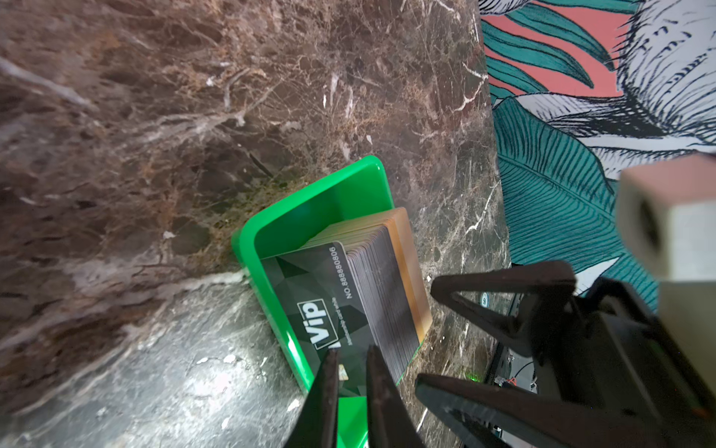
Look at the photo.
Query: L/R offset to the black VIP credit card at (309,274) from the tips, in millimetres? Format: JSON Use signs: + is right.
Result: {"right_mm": -19}
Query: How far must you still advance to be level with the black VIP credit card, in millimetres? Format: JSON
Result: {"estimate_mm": 38}
